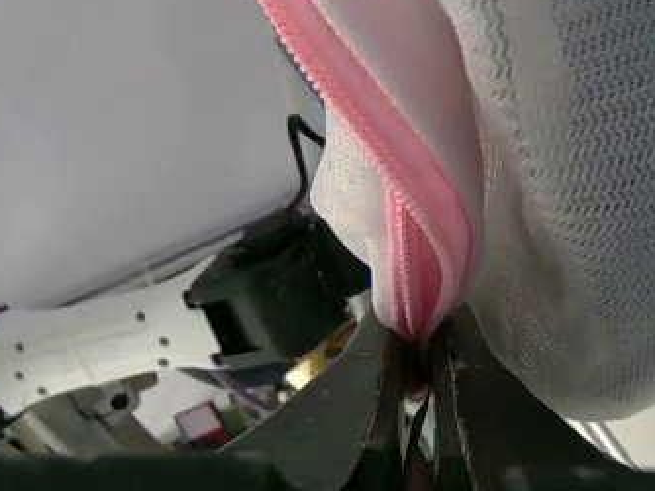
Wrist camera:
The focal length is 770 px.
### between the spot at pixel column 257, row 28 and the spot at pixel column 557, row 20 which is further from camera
The spot at pixel column 257, row 28

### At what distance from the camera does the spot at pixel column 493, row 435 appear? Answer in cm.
7.9 centimeters

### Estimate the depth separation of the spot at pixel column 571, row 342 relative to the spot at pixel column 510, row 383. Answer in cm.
2.1 centimeters

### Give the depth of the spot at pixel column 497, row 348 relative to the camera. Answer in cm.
12.6 centimeters

